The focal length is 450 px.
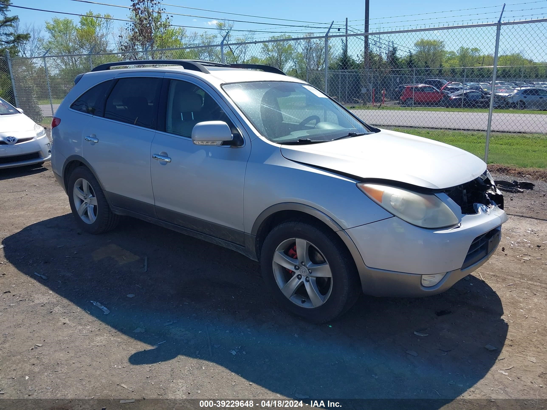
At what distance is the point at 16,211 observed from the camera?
6.59 meters

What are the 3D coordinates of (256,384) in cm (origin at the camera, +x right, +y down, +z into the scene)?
(-11, 115, 289)

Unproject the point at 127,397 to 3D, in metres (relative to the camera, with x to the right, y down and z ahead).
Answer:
(-0.90, 1.18, 2.77)

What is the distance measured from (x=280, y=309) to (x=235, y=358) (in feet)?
2.39

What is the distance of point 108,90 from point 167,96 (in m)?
1.06

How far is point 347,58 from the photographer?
10.7 meters

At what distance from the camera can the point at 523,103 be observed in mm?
11375

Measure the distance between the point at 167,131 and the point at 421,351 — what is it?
9.60ft

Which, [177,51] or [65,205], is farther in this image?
[177,51]

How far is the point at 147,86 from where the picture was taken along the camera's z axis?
4645 mm

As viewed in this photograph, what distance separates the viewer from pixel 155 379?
9.59 feet

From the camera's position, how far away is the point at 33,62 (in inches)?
654

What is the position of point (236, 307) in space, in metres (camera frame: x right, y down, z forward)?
(-0.31, 0.87, 3.82)

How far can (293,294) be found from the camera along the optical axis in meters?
3.61

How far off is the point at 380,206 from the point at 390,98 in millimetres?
12265

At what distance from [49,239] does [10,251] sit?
0.43m

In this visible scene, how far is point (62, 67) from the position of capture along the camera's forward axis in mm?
16875

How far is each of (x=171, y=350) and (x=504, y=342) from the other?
2424 mm

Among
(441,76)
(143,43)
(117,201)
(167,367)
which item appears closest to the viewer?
(167,367)

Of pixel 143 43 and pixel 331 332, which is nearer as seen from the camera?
pixel 331 332

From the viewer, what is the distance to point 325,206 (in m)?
3.21

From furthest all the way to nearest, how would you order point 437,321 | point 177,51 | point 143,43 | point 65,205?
1. point 143,43
2. point 177,51
3. point 65,205
4. point 437,321

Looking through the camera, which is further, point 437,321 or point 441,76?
point 441,76
